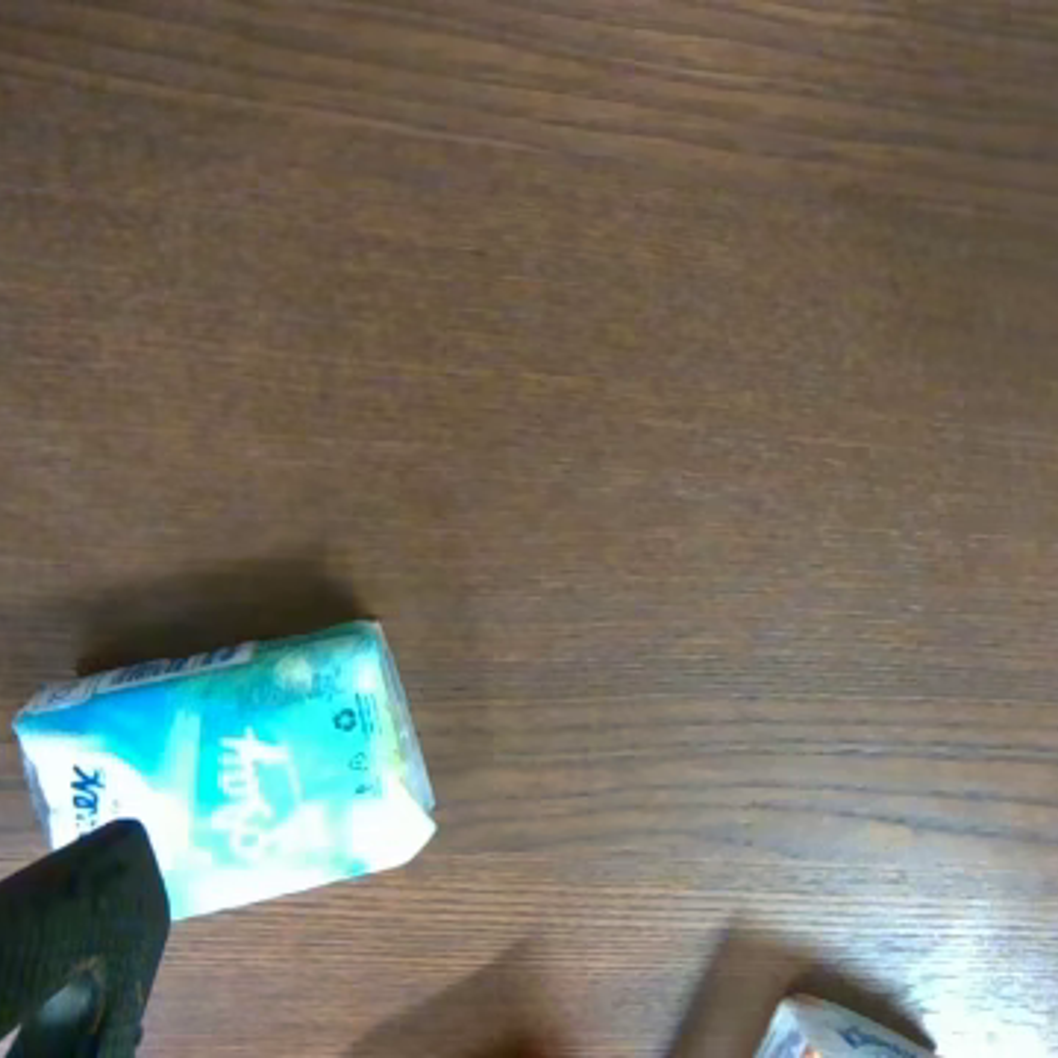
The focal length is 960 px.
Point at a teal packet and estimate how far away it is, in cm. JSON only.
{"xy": [239, 745], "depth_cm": 19.6}
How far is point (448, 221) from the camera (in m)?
0.220
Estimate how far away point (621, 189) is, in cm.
22.5
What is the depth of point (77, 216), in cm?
20.8
